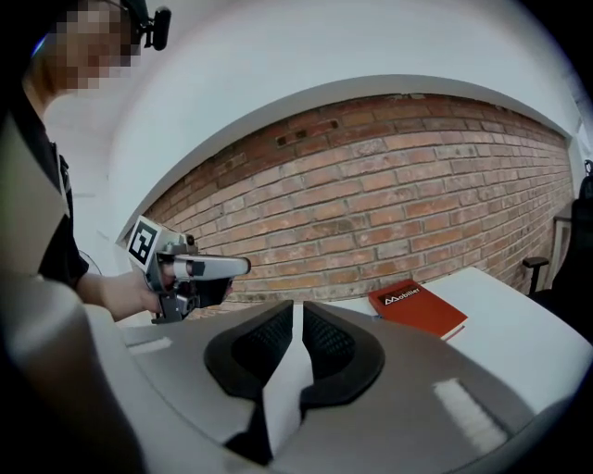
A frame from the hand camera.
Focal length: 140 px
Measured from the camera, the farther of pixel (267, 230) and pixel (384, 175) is pixel (267, 230).
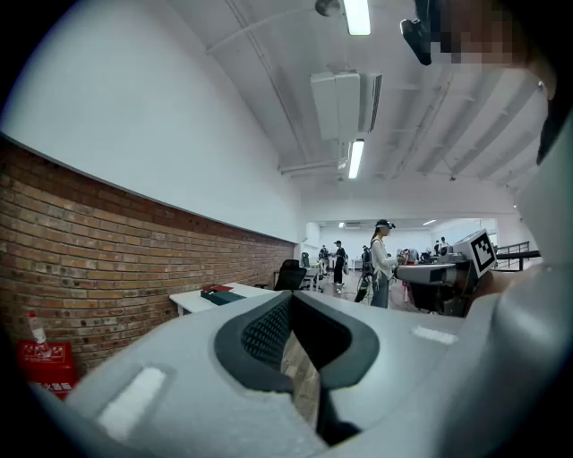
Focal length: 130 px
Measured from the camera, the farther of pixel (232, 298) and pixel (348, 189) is pixel (348, 189).
